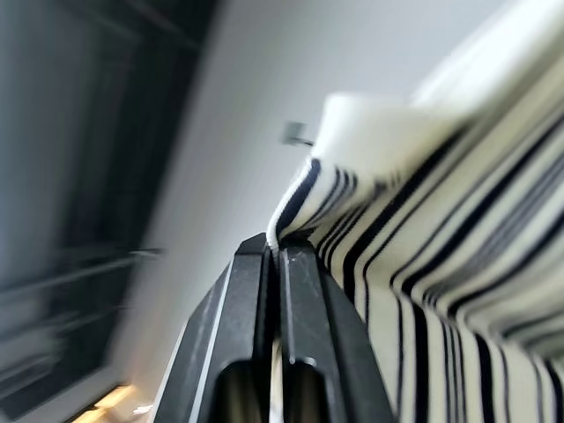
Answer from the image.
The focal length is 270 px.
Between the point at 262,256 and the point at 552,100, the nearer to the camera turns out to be the point at 262,256.
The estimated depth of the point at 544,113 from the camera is four inches.
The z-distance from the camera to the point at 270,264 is three inches.
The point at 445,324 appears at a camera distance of five inches.
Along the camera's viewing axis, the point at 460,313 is five inches out.
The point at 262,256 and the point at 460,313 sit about four inches from each other.
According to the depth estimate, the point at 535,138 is four inches from the camera.
